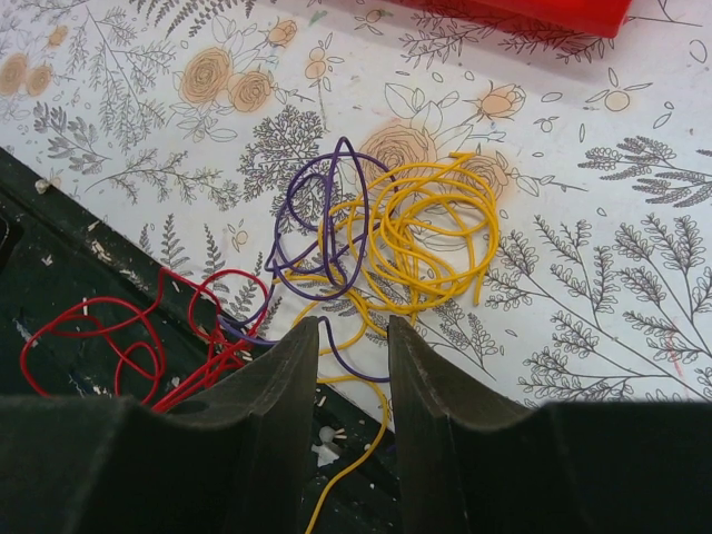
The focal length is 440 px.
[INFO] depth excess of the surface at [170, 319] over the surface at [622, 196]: 79 millimetres
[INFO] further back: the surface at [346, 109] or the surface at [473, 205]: the surface at [346, 109]
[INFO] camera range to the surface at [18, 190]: 336 millimetres
